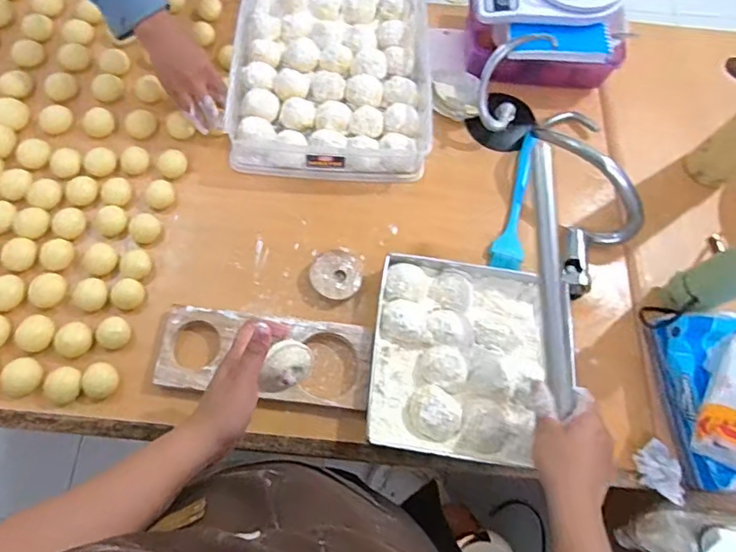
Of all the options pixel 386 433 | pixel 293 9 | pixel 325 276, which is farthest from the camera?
pixel 293 9

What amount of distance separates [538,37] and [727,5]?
1.789m

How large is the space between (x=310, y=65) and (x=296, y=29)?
0.069m

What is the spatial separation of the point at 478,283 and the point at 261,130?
365 mm

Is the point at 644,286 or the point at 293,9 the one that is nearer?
the point at 644,286

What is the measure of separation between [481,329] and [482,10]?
1.436ft

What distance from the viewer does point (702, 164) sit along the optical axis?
758 millimetres

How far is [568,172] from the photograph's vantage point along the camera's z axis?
80.3cm

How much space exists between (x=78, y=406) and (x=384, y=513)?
37.5cm

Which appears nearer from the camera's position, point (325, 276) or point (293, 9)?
point (325, 276)

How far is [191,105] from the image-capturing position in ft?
2.177

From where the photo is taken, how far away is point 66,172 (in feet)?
2.212

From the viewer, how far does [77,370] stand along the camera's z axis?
0.586 metres

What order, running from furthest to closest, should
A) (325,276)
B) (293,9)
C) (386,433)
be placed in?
1. (293,9)
2. (325,276)
3. (386,433)

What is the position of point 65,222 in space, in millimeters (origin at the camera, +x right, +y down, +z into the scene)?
(-404, -71, 645)

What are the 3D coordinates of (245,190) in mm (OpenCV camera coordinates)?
(-176, -124, 710)

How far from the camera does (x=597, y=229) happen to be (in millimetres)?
730

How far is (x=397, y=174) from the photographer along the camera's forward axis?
2.405 ft

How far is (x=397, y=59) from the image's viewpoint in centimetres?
77.4

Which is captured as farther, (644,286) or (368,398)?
(644,286)

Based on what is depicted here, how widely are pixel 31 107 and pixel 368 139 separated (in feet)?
1.645

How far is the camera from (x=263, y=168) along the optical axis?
715 mm

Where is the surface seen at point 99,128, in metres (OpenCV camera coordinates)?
(-0.391, -0.215, 0.697)
